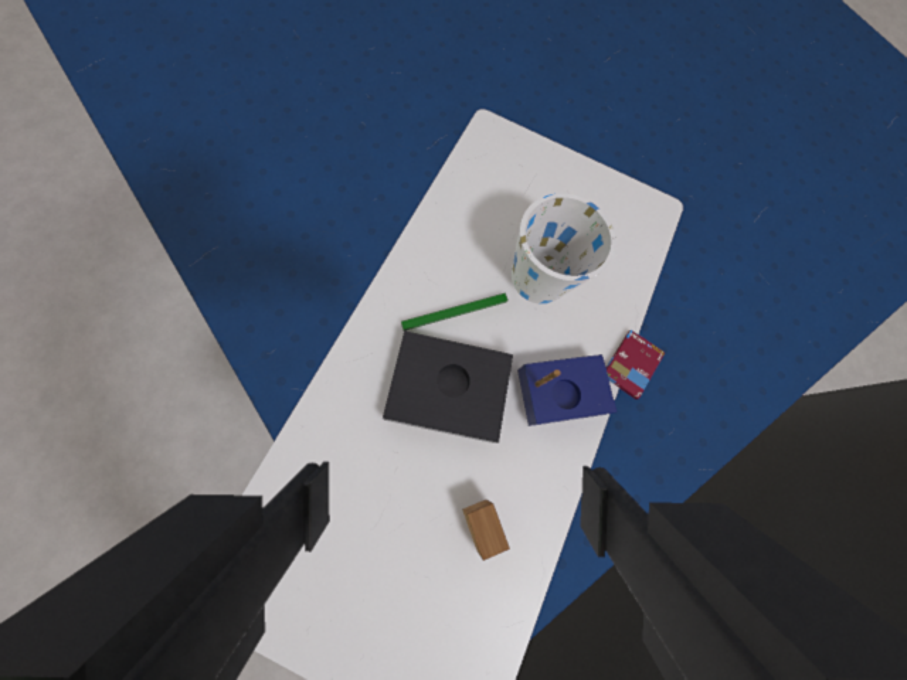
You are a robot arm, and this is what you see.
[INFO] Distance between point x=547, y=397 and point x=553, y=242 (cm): 17.4
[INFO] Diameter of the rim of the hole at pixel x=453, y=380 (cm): 3.3
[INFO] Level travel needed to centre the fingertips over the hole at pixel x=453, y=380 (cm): 8.7
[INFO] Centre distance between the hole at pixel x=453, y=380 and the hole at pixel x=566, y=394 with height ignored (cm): 11.2
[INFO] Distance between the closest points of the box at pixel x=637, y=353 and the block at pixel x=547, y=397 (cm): 0.7
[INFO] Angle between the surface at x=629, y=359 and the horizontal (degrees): 0
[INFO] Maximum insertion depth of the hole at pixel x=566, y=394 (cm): 1.0
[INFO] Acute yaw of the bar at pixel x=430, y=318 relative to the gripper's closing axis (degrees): 19
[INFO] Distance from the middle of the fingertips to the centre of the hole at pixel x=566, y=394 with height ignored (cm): 15.2
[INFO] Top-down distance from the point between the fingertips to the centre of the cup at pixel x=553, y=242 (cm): 24.4
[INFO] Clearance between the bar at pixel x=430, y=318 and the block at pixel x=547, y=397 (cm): 7.6
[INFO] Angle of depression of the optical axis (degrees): 73
